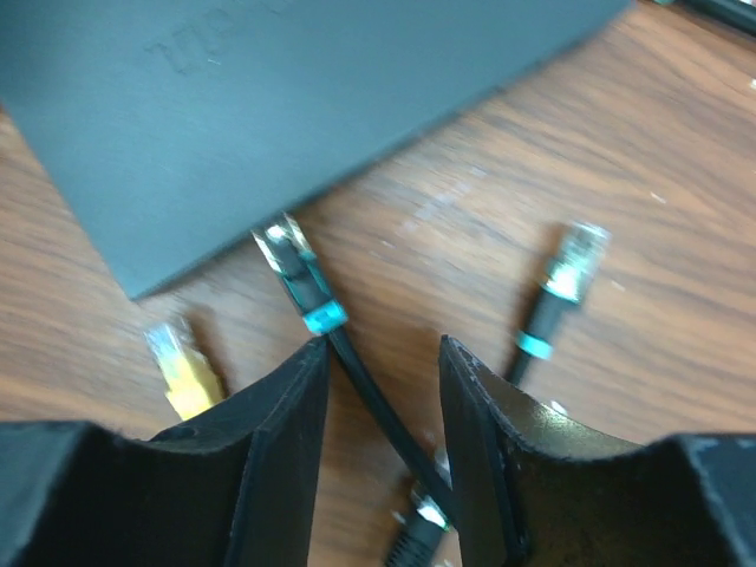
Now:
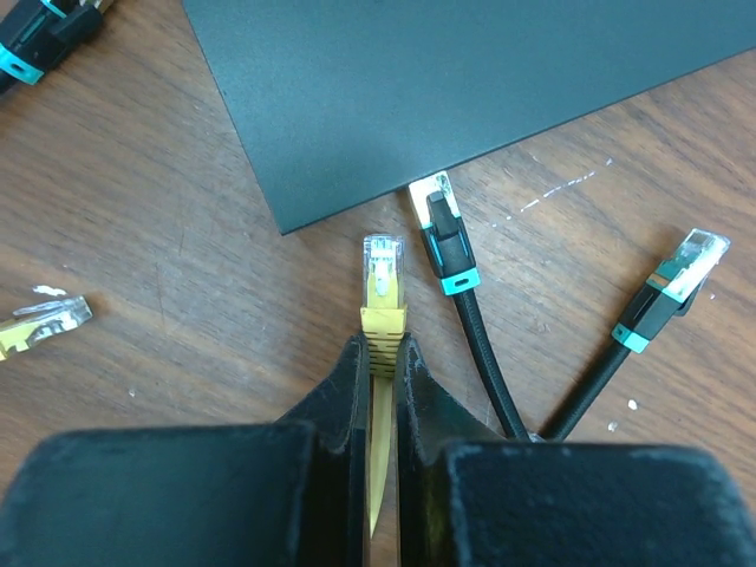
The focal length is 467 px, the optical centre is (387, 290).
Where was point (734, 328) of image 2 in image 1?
[648, 314]
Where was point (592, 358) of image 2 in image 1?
[502, 369]
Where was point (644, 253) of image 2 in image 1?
[534, 255]
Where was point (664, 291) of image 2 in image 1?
[551, 291]
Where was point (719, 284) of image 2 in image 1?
[623, 271]
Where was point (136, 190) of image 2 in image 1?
[30, 280]
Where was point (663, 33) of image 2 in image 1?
[475, 46]
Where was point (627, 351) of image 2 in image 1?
[528, 357]
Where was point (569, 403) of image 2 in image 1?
hidden
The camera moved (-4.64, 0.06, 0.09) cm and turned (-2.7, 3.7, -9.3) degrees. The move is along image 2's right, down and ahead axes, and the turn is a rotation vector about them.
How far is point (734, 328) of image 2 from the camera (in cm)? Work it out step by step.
Match in image 1: (648, 314)
Lens distortion: small
With the camera's turn undone = (648, 314) rotated by (2.7, -3.7, 9.3) degrees = (604, 330)
Parallax in x = 604 − 734 = -130 px
Pixels from centre = 604 − 387 = 217 px
Depth = (focal length × move right − pixels from centre × move ahead) / parallax = (467 × (-4.64) − 217 × 0.09) / (-130) = (-2166.88 − 19.53) / (-130) = -2186.41 / (-130) = 16.8 cm
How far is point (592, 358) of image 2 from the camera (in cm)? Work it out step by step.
Match in image 1: (502, 369)
Lens distortion: small
With the camera's turn undone = (502, 369) rotated by (2.7, -3.7, 9.3) degrees = (458, 360)
Parallax in x = 458 − 592 = -134 px
Pixels from centre = 458 − 387 = 71 px
Depth = (focal length × move right − pixels from centre × move ahead) / parallax = (467 × (-4.64) − 71 × 0.09) / (-134) = (-2166.88 − 6.39) / (-134) = -2173.27 / (-134) = 16.2 cm
